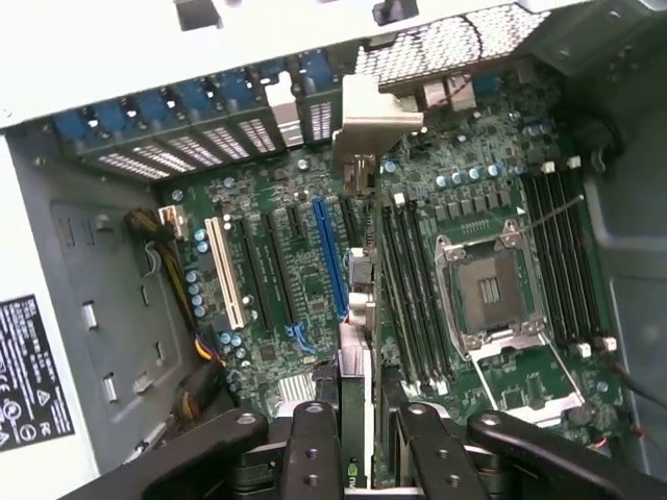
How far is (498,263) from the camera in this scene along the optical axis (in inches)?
12.64

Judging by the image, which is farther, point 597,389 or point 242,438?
point 597,389

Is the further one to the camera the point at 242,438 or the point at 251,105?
the point at 251,105

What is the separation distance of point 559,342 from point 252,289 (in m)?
0.244

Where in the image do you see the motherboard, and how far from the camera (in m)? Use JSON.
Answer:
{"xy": [262, 198], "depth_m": 0.319}

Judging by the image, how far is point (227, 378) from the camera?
1.020 ft

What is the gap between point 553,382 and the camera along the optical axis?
12.91 inches

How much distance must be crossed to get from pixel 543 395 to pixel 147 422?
11.52 inches

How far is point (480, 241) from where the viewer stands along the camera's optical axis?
31.3 cm

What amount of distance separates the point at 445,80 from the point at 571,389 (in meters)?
0.261

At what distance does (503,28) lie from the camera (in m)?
0.233

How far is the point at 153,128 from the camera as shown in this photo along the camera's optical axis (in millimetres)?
209

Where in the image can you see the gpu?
(356, 296)

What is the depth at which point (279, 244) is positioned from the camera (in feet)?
1.039

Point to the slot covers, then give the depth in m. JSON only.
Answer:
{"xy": [188, 151], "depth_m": 0.253}

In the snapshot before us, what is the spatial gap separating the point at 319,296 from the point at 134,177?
15.8 cm

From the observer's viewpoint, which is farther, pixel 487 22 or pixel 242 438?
pixel 487 22

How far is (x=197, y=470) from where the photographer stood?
0.084 metres

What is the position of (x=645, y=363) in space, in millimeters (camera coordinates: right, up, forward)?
(232, -80, 300)

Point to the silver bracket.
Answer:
(374, 120)

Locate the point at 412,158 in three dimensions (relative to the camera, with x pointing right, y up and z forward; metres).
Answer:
(0.062, 0.075, 0.319)
